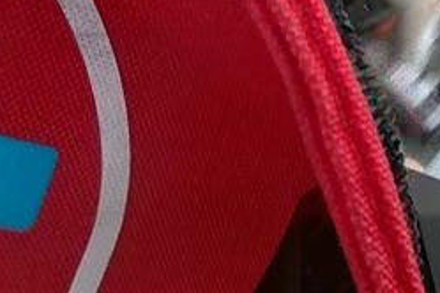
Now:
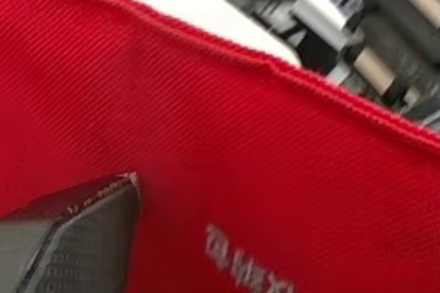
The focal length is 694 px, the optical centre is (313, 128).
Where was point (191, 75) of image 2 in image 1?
moved
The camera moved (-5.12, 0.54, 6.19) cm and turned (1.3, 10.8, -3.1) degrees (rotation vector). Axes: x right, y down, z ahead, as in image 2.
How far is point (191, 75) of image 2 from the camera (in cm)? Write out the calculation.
Match in image 1: it moved, so can't triangulate
Estimated depth ≈ 9.0 cm
